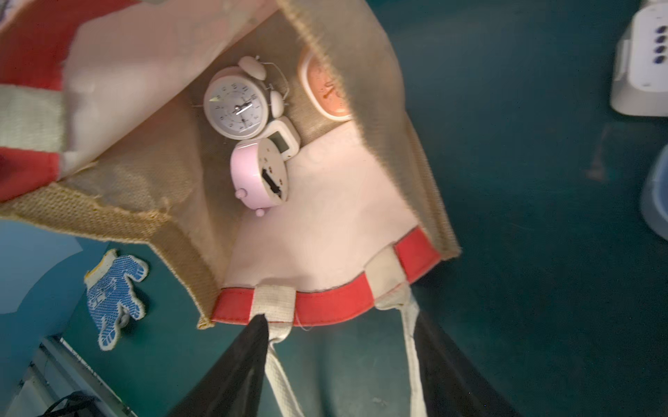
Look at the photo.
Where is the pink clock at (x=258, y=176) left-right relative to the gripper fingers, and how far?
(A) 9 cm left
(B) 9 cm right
A
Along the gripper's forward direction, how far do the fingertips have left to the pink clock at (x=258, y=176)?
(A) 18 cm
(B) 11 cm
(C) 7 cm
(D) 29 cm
A
